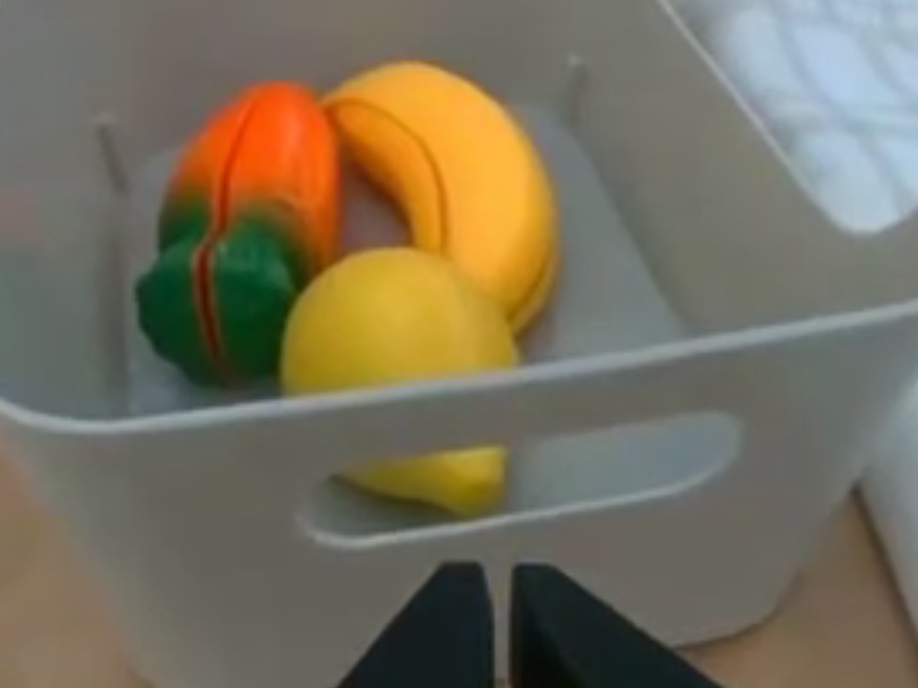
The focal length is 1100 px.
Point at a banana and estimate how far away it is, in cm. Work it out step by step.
Position in the image: (438, 144)
Edges: (407, 224), (528, 136)
Apparent span = sqrt((528 - 407)^2 + (224 - 136)^2) = 150 px
Physical span ≈ 3.2 cm
Depth = focal length * physical span / apparent span = 1100 * 3.2 / 150 = 23.5 cm
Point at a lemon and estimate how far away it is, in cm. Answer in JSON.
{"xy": [391, 323], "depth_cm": 19.5}
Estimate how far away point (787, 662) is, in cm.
19.0
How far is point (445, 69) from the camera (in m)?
0.277
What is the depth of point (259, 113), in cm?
24.9
